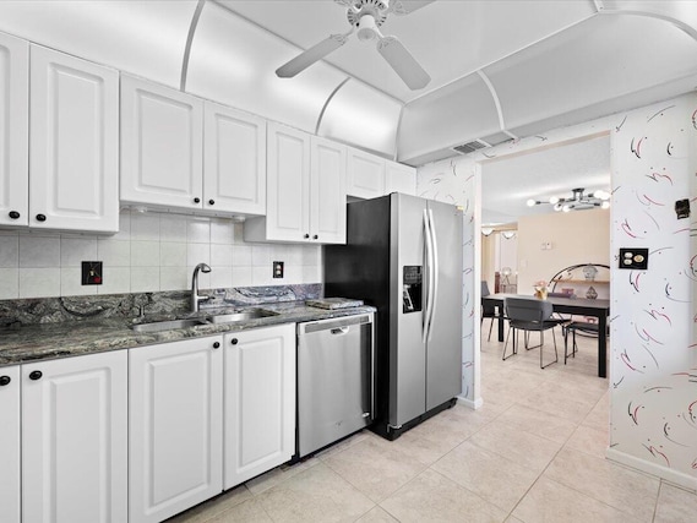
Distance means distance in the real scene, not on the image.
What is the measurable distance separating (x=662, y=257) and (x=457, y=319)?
4.40 ft

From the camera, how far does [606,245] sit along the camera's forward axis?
21.3 feet

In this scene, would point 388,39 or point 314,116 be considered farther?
point 314,116

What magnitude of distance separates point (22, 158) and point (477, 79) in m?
2.69

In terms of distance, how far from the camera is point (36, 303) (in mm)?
1588

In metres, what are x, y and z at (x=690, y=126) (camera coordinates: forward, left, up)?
(1.98, -1.94, 0.77)

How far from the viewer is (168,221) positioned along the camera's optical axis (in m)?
2.03

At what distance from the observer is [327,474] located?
1.95 meters

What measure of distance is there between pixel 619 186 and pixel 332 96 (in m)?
2.02

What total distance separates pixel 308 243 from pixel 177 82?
4.32ft

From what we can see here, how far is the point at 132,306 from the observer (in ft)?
6.13

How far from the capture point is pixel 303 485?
184 centimetres

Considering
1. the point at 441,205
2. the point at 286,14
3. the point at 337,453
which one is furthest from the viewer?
the point at 441,205

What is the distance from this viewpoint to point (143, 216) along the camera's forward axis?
76.6 inches

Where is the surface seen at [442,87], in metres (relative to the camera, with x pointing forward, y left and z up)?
(2.58, -0.72, 1.34)

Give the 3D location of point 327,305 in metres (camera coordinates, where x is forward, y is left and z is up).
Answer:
(2.26, 0.15, -0.30)

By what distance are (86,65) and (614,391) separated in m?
3.46

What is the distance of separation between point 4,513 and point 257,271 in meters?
1.67

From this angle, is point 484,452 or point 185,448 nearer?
point 185,448

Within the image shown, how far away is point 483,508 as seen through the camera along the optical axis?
1.72m

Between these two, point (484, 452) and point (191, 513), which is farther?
point (484, 452)

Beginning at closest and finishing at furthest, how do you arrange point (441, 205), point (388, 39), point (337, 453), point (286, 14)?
point (388, 39) < point (286, 14) < point (337, 453) < point (441, 205)

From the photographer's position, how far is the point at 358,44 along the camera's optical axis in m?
2.12
